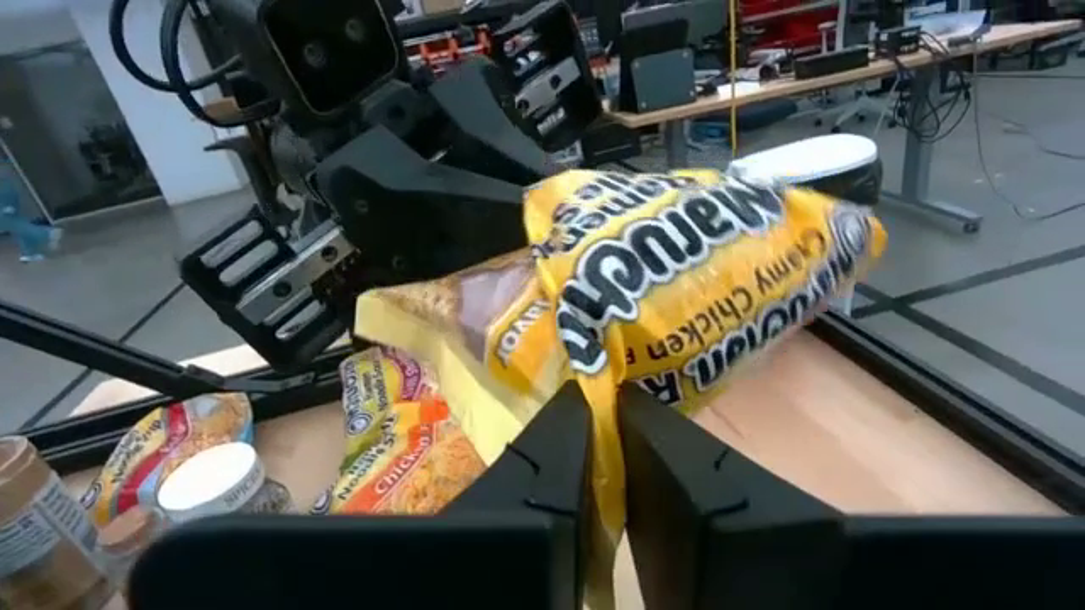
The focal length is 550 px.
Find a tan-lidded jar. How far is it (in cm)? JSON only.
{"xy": [55, 578], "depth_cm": 31.8}
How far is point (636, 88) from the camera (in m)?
1.954
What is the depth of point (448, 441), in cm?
34.2
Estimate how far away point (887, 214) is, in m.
2.662
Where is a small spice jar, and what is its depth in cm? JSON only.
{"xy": [221, 483], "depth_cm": 26.1}
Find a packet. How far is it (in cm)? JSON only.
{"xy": [205, 422], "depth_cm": 44.0}
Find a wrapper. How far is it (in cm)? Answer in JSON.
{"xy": [684, 263], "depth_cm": 11.2}
